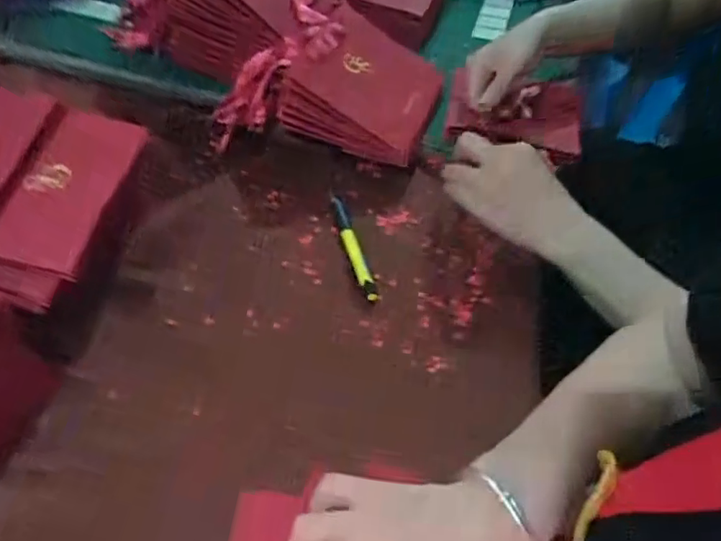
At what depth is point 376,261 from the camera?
49.9 cm

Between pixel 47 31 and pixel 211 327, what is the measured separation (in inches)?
19.89

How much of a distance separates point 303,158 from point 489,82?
20.6 cm

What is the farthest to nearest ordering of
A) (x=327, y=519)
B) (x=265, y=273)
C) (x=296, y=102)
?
(x=296, y=102), (x=265, y=273), (x=327, y=519)

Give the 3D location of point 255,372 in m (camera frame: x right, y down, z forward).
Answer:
(-0.082, 0.078, 0.443)

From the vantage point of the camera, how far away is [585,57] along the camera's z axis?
661 mm

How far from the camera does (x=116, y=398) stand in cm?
41.5

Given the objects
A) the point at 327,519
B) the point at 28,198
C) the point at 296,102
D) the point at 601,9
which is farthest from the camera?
the point at 601,9

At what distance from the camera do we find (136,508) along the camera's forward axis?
0.384m

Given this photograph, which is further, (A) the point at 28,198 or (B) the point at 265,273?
(B) the point at 265,273

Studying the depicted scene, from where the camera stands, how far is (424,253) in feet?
1.682

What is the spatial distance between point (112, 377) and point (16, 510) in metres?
0.098

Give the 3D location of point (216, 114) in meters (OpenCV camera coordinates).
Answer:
(-0.155, -0.169, 0.603)

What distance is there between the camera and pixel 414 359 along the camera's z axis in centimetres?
45.1

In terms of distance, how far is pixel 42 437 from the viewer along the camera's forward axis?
0.388 m

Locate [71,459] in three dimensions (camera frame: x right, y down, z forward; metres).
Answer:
(-0.197, 0.129, 0.389)

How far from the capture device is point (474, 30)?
733 mm

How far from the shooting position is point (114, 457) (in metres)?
0.400

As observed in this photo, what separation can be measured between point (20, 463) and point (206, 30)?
1.439ft

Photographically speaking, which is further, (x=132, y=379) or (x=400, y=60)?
(x=400, y=60)

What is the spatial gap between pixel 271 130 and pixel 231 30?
11.1 centimetres

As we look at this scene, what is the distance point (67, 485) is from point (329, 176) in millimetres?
355

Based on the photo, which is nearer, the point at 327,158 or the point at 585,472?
the point at 585,472
